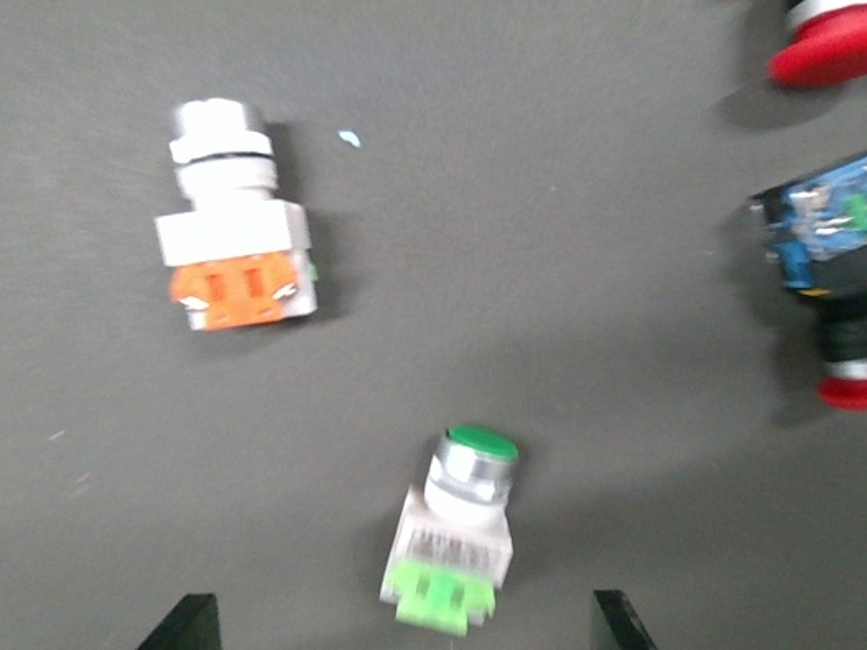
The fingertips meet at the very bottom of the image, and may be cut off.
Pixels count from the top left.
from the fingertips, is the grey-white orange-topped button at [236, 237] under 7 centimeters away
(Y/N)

N

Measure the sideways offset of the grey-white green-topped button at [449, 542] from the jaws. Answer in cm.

1.1 centimeters right

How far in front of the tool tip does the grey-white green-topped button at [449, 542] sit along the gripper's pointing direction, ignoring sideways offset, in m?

0.041 meters

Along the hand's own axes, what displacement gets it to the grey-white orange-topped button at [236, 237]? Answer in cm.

5.1 centimeters left; 10.5 centimeters up; 2.9 centimeters forward

